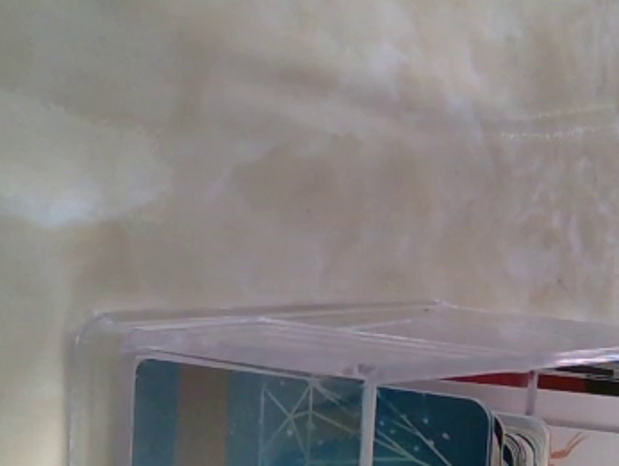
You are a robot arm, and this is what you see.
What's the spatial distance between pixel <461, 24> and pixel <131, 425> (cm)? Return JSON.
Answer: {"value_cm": 12.4}
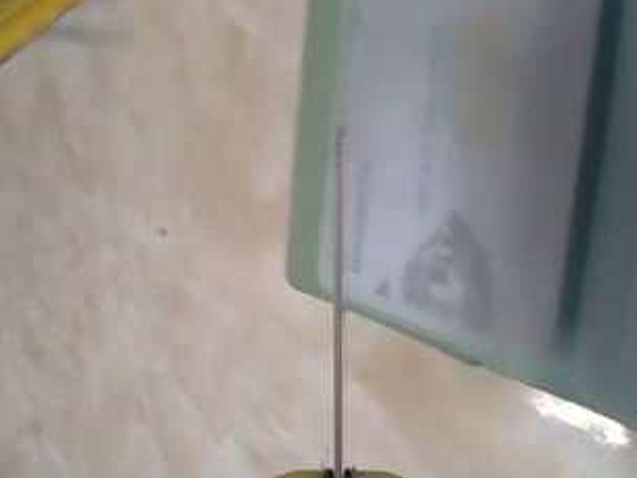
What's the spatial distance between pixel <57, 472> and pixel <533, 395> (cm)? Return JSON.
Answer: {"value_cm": 25.8}
